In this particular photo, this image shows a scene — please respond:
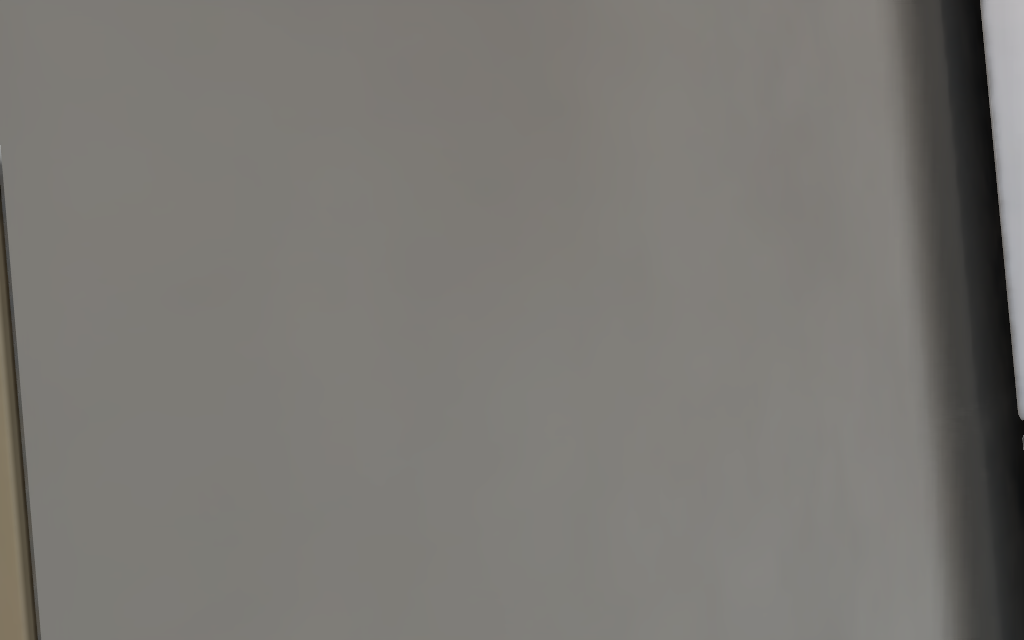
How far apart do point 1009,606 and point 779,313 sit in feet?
0.89

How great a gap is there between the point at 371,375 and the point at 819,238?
0.20m

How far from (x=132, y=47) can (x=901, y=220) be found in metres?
0.32

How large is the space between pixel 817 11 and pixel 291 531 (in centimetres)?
26.8

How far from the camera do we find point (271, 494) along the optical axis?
0.481ft

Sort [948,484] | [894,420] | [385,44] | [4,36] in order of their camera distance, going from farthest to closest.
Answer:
[948,484], [894,420], [385,44], [4,36]

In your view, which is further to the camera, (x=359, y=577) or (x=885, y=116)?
(x=885, y=116)

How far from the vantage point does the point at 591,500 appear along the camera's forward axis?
0.21m

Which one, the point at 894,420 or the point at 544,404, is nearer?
the point at 544,404

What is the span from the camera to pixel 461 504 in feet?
0.58

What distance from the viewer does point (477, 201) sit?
0.615 ft

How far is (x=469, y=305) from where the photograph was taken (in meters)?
0.18

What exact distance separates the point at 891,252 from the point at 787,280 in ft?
0.32

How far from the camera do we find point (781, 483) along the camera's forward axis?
0.917 ft

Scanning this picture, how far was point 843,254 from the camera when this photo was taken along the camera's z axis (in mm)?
328

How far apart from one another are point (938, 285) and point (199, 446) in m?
0.36

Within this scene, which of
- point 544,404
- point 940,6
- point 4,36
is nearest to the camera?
point 4,36

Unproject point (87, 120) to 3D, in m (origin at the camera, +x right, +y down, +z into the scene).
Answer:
(-0.059, -0.028, 0.129)

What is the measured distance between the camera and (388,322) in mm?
168

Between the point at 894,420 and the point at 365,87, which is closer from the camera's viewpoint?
the point at 365,87

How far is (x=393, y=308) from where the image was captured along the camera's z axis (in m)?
0.17

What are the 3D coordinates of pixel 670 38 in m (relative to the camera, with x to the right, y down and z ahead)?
(0.042, -0.075, 0.249)

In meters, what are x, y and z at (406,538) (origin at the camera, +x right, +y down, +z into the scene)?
(-0.019, 0.039, 0.167)
